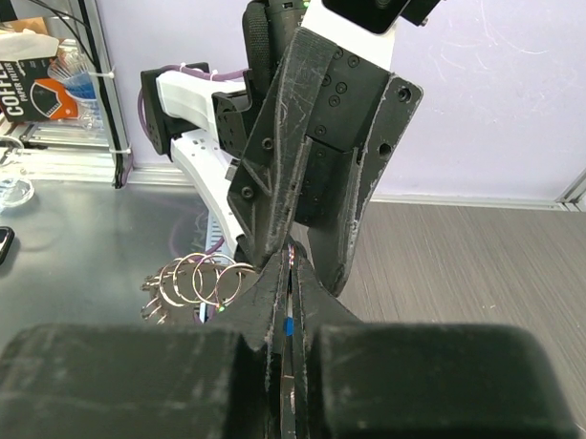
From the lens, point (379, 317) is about 0.574 m away.
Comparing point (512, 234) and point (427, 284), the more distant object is point (512, 234).
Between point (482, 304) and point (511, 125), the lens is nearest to point (482, 304).
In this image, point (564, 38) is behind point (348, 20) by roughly 0.412 m.
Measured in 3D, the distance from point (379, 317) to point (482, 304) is 0.185 m.
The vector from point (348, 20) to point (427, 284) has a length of 0.517 m.
